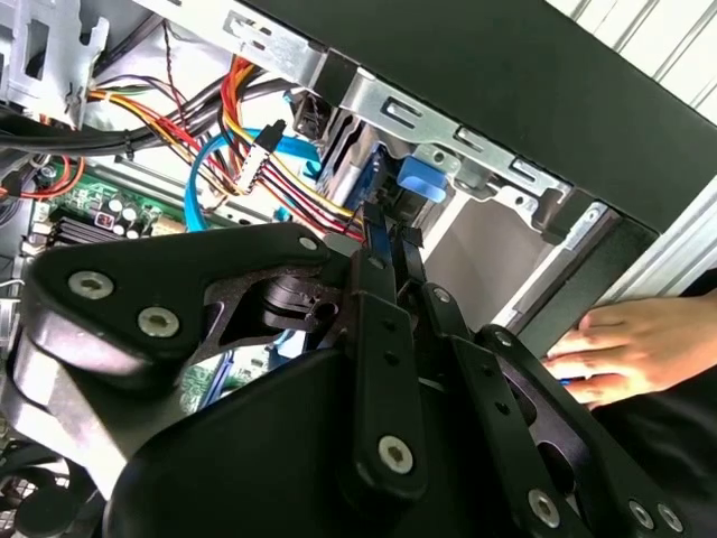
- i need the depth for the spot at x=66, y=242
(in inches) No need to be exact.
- 12 inches
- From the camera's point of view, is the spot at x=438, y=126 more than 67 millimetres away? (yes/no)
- yes
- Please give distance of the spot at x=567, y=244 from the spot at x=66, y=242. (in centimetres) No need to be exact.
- 31 centimetres
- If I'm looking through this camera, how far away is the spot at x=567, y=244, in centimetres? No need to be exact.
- 16 centimetres
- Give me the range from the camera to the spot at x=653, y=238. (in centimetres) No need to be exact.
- 16 centimetres
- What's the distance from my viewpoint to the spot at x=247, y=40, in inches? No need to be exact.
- 5 inches
